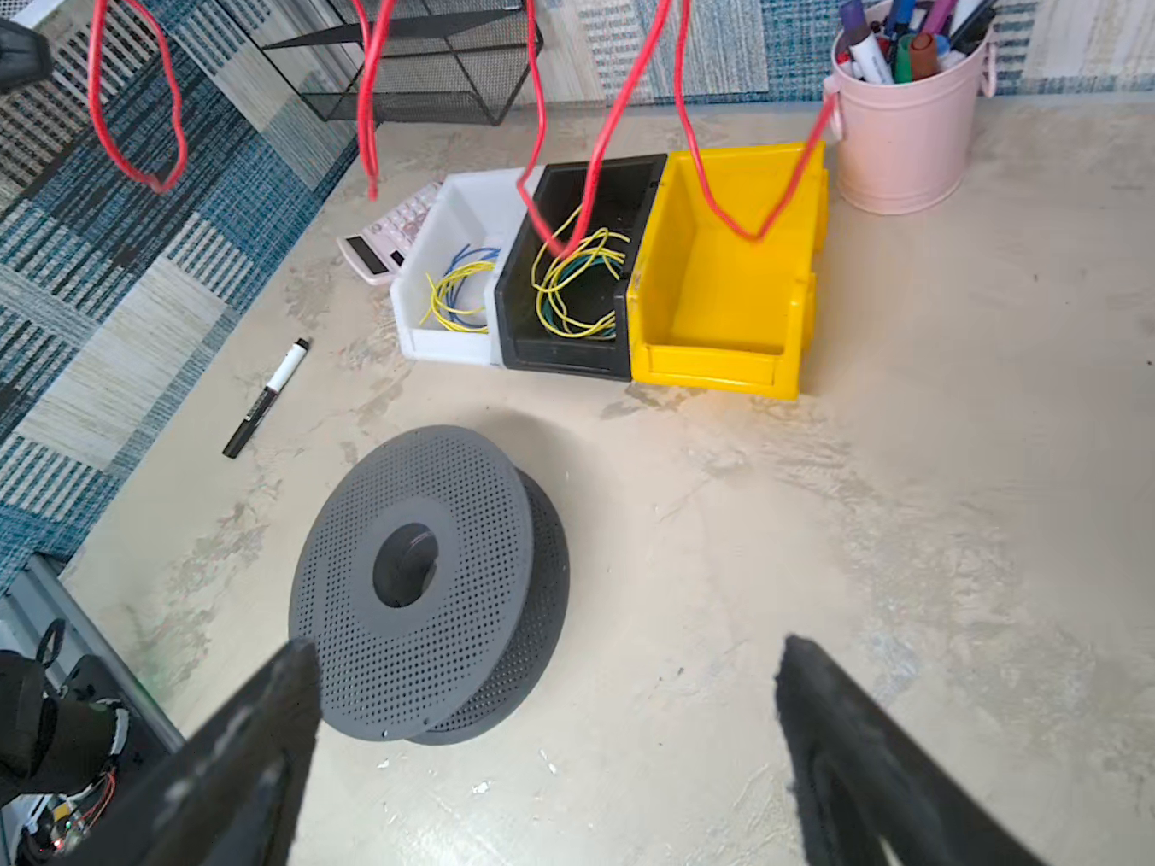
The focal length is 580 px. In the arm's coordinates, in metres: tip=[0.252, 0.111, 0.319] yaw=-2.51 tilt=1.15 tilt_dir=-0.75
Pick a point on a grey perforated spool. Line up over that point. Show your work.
Grey perforated spool: at (430, 596)
Going straight down, the gripper lands at: (758, 777)
Error right in the picture: about -0.184 m
Error up in the picture: about 0.096 m
Picture right, in the arm's axes = (cos(yaw), sin(yaw)) = (cos(-2.51), sin(-2.51)) = (-0.807, -0.590)
Picture up, in the arm's axes = (-sin(yaw), cos(yaw)) = (0.590, -0.807)
Move = error right * picture right + error up * picture up = -0.184 * (-0.807, -0.590) + 0.096 * (0.590, -0.807) = (0.205, 0.031) m
New position = tip + move = (0.252, 0.111) + (0.205, 0.031) = (0.457, 0.142) m
Length of the move = sqrt(0.205^2 + 0.031^2) = 0.207 m
Lined up before the move (within 0.02 m)? 0.207 >= 0.02, so no
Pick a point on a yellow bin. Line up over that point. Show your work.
Yellow bin: at (720, 293)
Going straight down, the gripper lands at: (758, 777)
Error right in the picture: about 0.041 m (measured in the arm's xy plane; from this camera angle, the point appears left of the landing spot)
Error up in the picture: about 0.315 m
Picture right, in the arm's axes = (cos(yaw), sin(yaw)) = (cos(-2.51), sin(-2.51)) = (-0.807, -0.590)
Picture up, in the arm's axes = (-sin(yaw), cos(yaw)) = (0.590, -0.807)
Move = error right * picture right + error up * picture up = 0.041 * (-0.807, -0.590) + 0.315 * (0.590, -0.807) = (0.153, -0.278) m
New position = tip + move = (0.252, 0.111) + (0.153, -0.278) = (0.405, -0.167) m
Length of the move = sqrt(0.153^2 + (-0.278)^2) = 0.317 m
Lined up before the move (within 0.02 m)? 0.317 >= 0.02, so no
